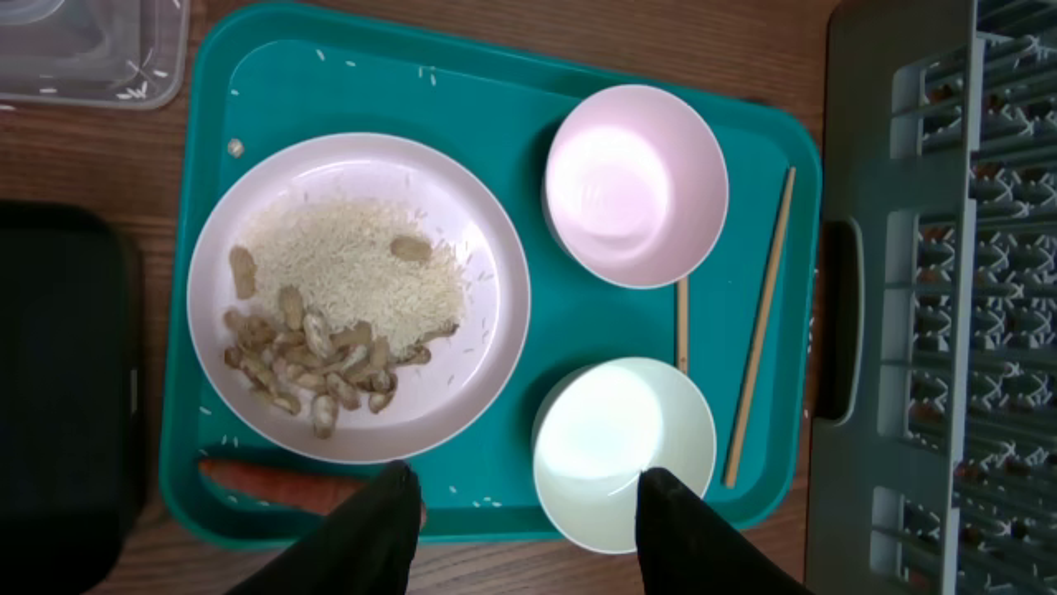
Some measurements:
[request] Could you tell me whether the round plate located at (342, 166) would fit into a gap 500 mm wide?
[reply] Yes
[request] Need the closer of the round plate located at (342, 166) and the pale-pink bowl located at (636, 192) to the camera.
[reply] The round plate
